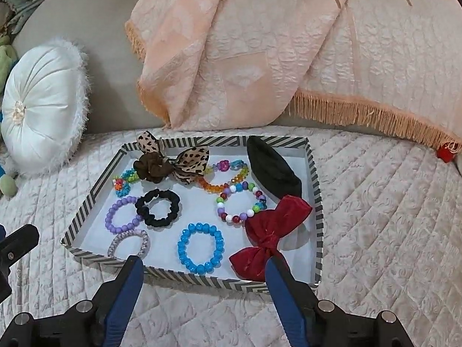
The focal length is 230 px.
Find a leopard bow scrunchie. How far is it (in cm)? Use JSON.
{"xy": [169, 165], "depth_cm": 34.5}
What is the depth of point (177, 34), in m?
0.334
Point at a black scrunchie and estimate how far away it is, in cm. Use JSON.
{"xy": [158, 213], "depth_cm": 32.3}
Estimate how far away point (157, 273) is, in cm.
23.5
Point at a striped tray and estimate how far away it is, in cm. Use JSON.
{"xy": [316, 213], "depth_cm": 23.9}
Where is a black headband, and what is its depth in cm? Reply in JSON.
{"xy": [273, 166], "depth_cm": 27.6}
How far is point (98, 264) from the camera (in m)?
0.290
